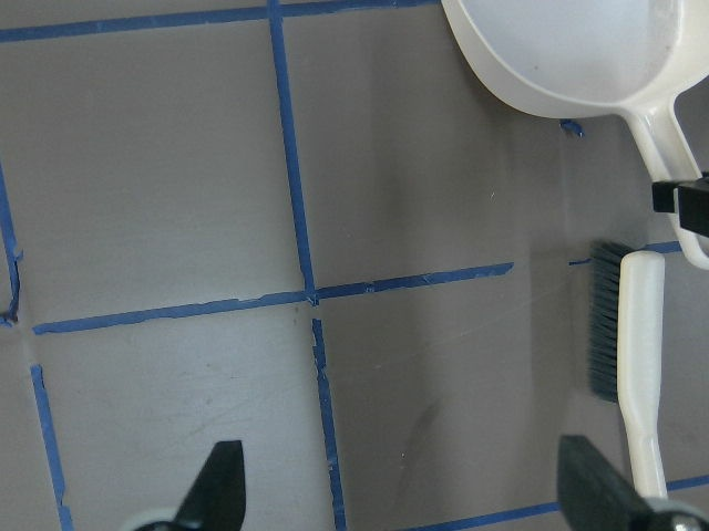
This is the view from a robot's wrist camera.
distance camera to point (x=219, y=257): 440 millimeters.
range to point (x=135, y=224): 431 millimeters.
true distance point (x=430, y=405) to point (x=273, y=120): 290 millimeters.
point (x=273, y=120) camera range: 432 millimeters.
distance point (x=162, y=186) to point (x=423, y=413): 305 millimeters.
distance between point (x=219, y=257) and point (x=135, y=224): 74 millimeters.
